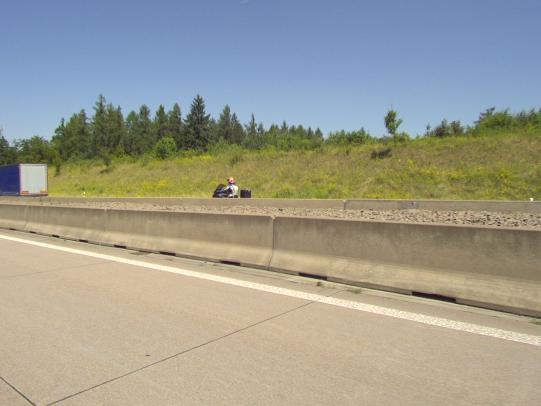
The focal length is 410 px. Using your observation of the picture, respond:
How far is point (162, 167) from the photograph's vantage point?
5606 cm

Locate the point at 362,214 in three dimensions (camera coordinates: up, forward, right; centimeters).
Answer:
(-22, 826, 181)

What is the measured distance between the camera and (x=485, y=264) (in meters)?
5.57

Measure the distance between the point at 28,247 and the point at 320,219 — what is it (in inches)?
346

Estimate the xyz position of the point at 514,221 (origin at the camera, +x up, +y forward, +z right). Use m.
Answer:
(-0.27, 6.64, 3.77)

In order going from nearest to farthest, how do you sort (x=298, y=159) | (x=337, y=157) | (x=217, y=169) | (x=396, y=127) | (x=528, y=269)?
(x=528, y=269) → (x=396, y=127) → (x=337, y=157) → (x=298, y=159) → (x=217, y=169)

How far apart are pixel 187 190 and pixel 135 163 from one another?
78.2 ft

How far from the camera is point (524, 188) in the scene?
25912 millimetres

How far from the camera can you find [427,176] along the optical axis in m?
30.7

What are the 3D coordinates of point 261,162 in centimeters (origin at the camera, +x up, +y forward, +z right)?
(425, 4416, -101)

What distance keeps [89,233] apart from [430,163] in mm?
27075

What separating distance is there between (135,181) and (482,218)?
5308cm

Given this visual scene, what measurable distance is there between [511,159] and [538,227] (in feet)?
85.3

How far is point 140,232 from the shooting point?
10353mm

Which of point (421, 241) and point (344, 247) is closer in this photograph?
point (421, 241)

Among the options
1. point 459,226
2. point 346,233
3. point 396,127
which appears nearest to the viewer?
point 459,226

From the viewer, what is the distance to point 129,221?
1065cm

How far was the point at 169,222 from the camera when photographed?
968 centimetres

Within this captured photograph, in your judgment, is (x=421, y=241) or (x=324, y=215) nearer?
(x=421, y=241)

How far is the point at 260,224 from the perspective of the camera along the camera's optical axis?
8.02 meters

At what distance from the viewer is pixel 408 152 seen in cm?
3454

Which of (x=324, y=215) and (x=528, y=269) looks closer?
(x=528, y=269)

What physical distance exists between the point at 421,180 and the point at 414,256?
2598 centimetres
